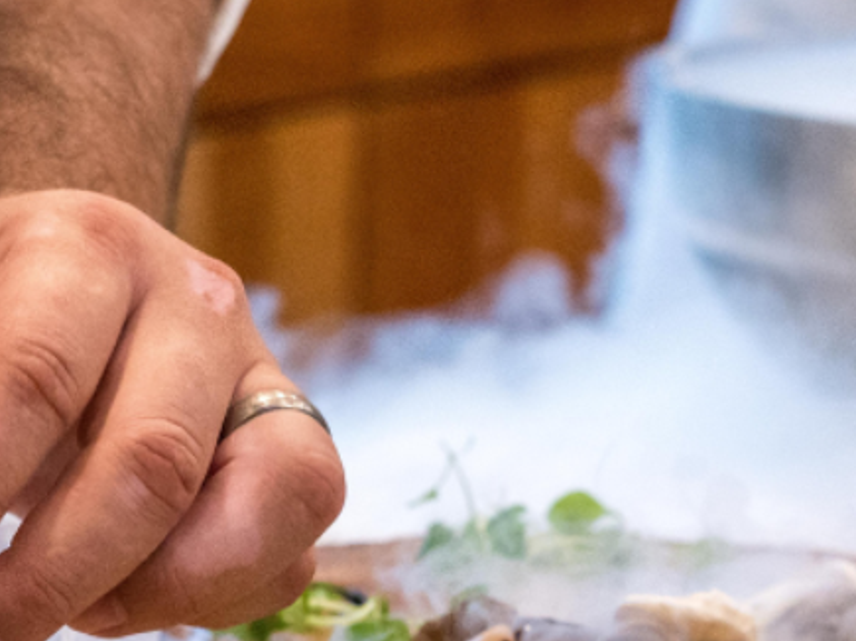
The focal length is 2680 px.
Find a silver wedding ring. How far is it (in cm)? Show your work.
Position in the image: (268, 406)
Edges: (223, 419), (313, 406)
Apparent span = sqrt((313 - 223)^2 + (419 - 406)^2) = 91 px
Real span: about 2.2 cm
Distance from the camera = focal length * real span / apparent span = 2680 * 2.2 / 91 = 64.8 cm
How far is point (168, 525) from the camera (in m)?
0.598
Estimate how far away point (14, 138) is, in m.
0.734
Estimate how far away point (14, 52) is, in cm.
75.7
